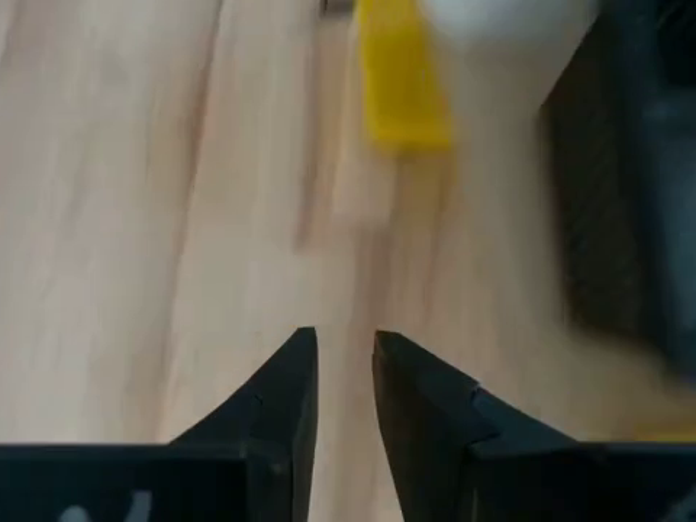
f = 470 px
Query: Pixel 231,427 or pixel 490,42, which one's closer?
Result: pixel 231,427
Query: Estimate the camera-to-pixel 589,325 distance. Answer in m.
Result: 0.167 m
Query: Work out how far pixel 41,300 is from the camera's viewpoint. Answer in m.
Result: 0.277 m
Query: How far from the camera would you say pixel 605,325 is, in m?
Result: 0.156 m
